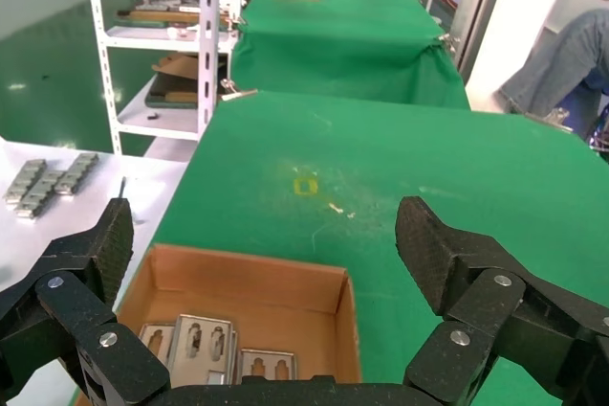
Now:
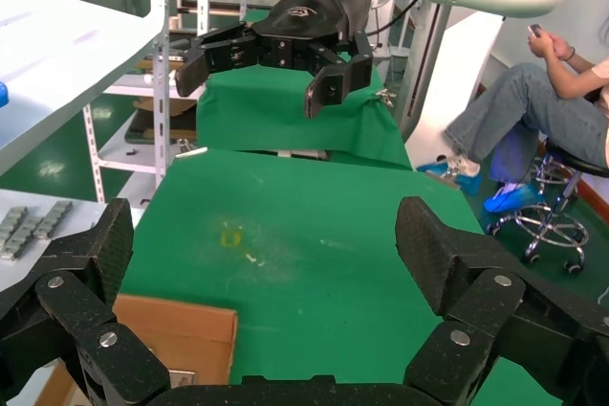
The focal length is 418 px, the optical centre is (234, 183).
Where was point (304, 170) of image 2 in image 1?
[379, 113]
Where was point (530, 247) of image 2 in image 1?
hidden
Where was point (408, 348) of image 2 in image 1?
hidden
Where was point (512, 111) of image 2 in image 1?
[580, 65]
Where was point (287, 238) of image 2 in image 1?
[377, 186]
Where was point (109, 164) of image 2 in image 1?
[129, 128]
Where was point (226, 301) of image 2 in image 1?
[316, 258]
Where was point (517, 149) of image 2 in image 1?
[575, 113]
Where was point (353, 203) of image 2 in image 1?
[447, 147]
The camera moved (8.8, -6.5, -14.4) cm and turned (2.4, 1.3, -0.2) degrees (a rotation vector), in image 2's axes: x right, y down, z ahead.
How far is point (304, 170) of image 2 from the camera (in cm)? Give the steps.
Same point in image 1: (379, 113)
Lens distortion: small
Corrected for the turn = (379, 113) rotated by (-2.4, -1.3, 0.2) degrees = (368, 132)
Shift in x = 368 - 304 = 64 px
Pixels from centre = 368 - 234 = 134 px
Depth = (focal length * move right - pixels from centre * move ahead) / shift = (418 * 8.8 - 134 * (-14.4)) / 64 = (3678.4 - (-1929.6)) / 64 = 5608 / 64 = 87.6 cm
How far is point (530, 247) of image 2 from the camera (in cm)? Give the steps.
Same point in image 1: hidden, so can't triangulate
Depth by eye ~ 193.3 cm
